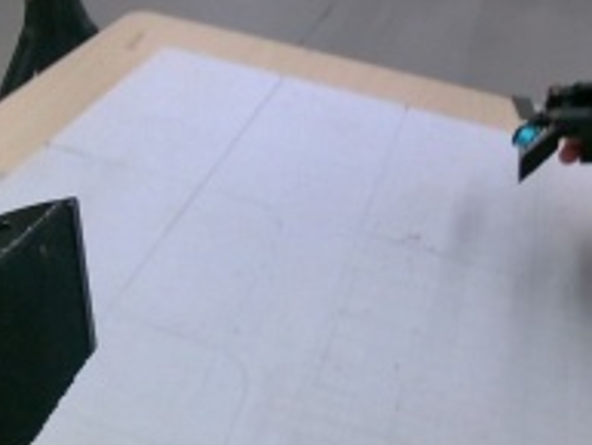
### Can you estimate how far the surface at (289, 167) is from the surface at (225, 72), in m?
0.165 m

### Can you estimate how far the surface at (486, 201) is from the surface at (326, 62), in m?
0.271 m

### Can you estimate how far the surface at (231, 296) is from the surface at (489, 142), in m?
0.303 m

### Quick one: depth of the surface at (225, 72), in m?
0.654 m

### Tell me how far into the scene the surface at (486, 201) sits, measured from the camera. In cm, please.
53.3 cm

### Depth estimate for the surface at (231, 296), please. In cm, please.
43.0 cm

